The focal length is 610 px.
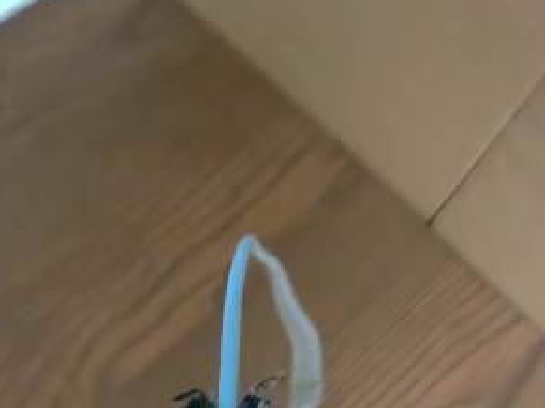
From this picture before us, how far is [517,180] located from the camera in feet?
1.327

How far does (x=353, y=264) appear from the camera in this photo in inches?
19.45

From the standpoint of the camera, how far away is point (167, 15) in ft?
1.932

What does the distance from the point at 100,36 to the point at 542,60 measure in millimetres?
396

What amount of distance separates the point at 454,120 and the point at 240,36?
0.229 meters

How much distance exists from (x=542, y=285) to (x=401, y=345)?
0.108 m

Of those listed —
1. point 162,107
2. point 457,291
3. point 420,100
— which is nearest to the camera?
point 420,100

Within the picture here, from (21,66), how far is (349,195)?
32.2 cm

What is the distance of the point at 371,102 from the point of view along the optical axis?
0.472m

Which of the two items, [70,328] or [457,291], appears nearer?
[70,328]

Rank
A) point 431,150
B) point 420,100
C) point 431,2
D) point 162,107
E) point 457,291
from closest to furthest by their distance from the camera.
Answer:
1. point 431,2
2. point 420,100
3. point 431,150
4. point 457,291
5. point 162,107

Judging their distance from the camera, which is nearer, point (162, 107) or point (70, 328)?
point (70, 328)

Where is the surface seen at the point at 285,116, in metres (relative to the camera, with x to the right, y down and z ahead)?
(0.010, -0.077, 0.550)

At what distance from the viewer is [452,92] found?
39.9cm

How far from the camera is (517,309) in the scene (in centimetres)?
49.0

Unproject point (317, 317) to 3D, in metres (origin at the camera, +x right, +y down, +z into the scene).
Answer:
(0.034, 0.088, 0.473)

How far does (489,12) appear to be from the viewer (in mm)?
338

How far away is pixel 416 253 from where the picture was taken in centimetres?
50.3

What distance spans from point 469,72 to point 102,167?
0.299 m

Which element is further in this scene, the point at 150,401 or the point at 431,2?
the point at 150,401

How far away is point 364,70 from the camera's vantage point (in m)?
0.454

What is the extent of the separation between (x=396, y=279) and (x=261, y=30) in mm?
236

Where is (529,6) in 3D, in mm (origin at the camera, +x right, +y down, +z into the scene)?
(126, -98, 318)
